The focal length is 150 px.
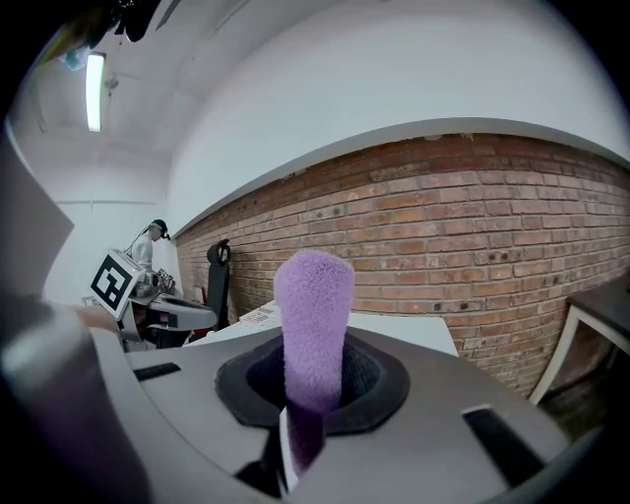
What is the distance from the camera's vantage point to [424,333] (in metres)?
0.39

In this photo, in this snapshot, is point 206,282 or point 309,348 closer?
point 309,348

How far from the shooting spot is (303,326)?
6.5 cm

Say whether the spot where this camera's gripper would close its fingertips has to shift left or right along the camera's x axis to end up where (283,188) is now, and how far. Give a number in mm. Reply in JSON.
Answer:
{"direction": "left", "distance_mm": 178}

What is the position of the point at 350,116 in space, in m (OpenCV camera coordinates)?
(0.126, -0.492, 0.427)

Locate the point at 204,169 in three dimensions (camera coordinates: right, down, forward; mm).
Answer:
(-978, -708, 1020)

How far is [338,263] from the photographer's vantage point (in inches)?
3.19

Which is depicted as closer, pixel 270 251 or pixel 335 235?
pixel 335 235

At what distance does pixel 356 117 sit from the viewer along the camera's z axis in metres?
0.42

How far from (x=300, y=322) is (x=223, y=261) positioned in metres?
0.95

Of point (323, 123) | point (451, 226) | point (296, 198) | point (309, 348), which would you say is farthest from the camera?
point (296, 198)

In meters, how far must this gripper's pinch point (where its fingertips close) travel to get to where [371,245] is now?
0.53

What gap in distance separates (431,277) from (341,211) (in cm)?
45.0

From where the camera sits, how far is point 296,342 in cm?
6.3

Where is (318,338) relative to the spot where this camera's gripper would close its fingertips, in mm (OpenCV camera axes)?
(8, -13, -44)

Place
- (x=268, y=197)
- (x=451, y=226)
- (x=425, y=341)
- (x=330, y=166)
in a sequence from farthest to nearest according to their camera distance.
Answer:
(x=268, y=197) > (x=330, y=166) > (x=451, y=226) > (x=425, y=341)

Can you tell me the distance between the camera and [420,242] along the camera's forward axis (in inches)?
19.06

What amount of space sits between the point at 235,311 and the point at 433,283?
4.506 feet

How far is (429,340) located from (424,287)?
0.20 meters

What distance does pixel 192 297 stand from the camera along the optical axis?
5.962 feet

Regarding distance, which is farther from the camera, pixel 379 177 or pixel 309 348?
pixel 379 177

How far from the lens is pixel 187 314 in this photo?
15.9cm

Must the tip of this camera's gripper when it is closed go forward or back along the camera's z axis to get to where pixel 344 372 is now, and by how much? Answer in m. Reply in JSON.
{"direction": "back", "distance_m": 0.041}

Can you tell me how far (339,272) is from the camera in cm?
7.8

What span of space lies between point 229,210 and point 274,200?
1.655 feet

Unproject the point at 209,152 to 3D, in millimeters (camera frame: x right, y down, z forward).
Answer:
(-922, -851, 973)

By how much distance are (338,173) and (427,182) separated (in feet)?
1.22
